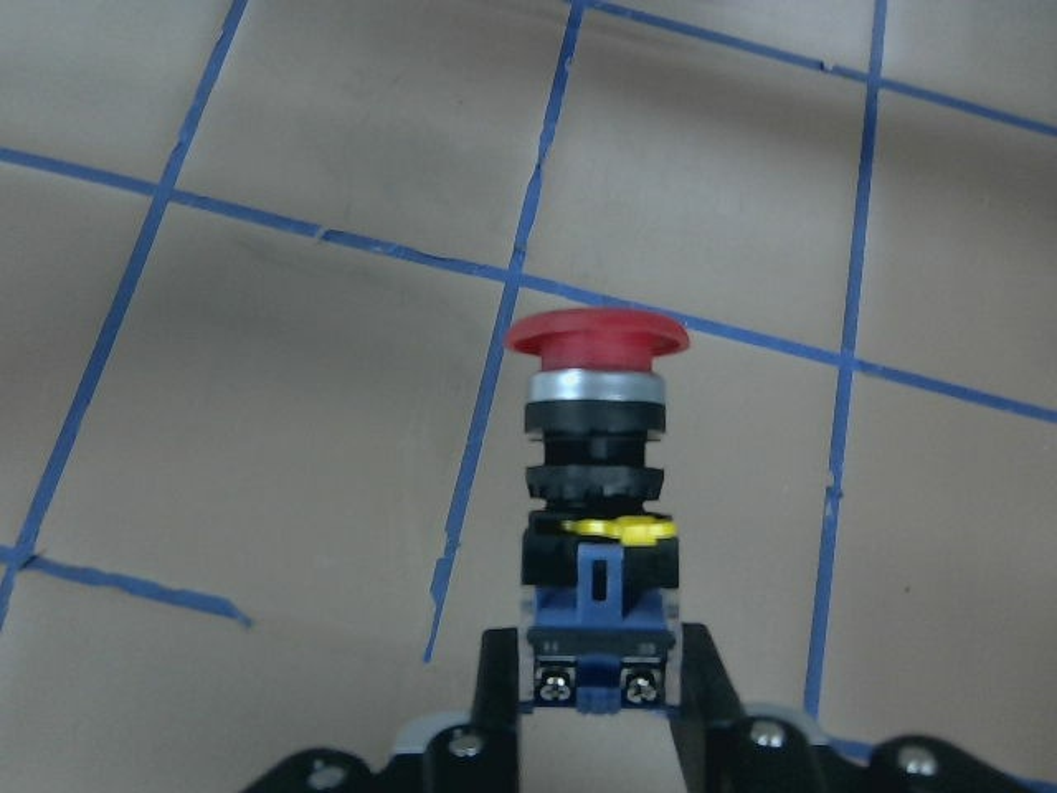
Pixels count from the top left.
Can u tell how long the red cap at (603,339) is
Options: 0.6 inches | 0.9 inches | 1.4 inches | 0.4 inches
1.4 inches
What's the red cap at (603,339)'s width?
0.5 inches
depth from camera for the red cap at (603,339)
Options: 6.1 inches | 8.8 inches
6.1 inches
